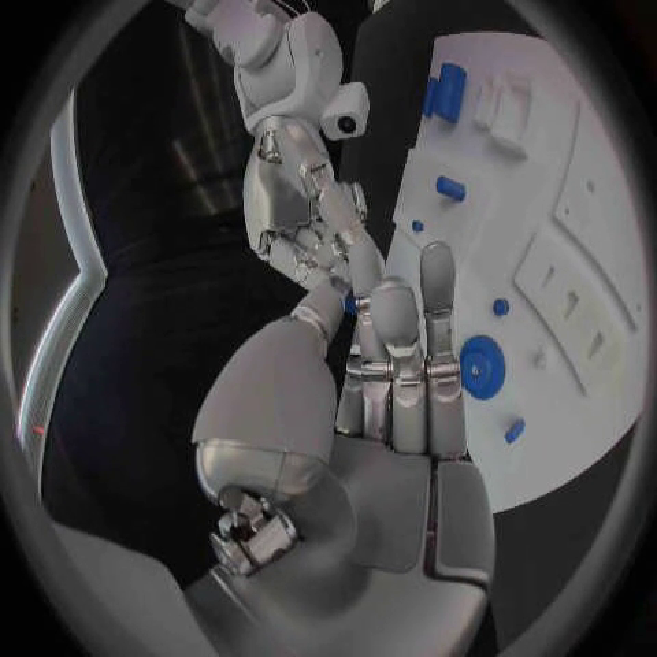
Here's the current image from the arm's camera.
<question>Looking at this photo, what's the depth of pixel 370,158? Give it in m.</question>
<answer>0.360</answer>
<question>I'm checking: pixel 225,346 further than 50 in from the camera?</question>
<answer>no</answer>
